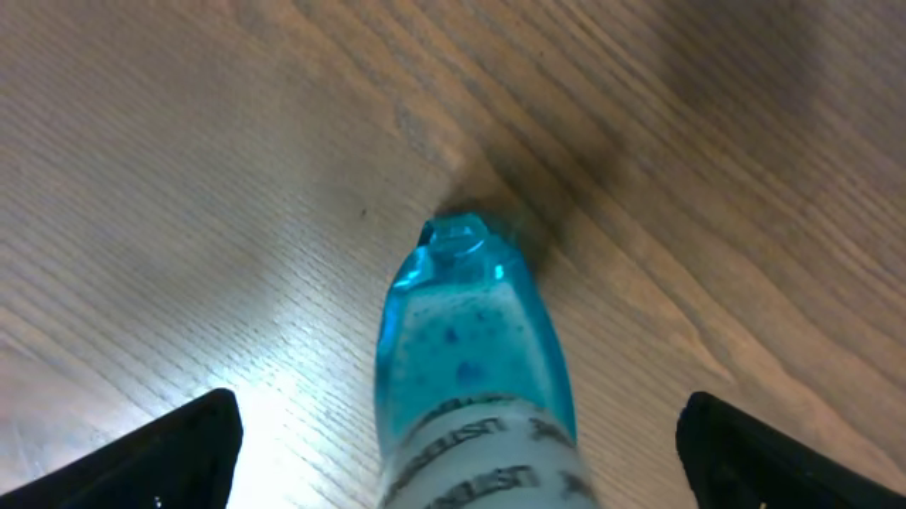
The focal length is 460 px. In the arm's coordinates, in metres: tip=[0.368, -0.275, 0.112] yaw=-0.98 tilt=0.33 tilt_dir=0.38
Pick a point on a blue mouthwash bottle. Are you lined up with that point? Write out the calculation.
Blue mouthwash bottle: pixel (474, 352)
Going straight down, the gripper lands at: (442, 343)
Error right in the image ≈ 0.010 m
Error up in the image ≈ -0.002 m
Image right, in the arm's axes = (cos(yaw), sin(yaw)) = (cos(-0.98), sin(-0.98)) = (0.557, -0.830)
Image up, in the arm's axes = (-sin(yaw), cos(yaw)) = (0.830, 0.557)
Move = error right × image right + error up × image up = 0.010 × (0.557, -0.830) + (-0.002) × (0.830, 0.557) = (0.004, -0.009) m
Goal = tip + move = (0.368, -0.275) + (0.004, -0.009) = (0.372, -0.284) m
Length of the move = √(0.004² + (-0.009)²) = 0.010 m
Lined up (within 0.02 m)? 0.010 < 0.02, so yes
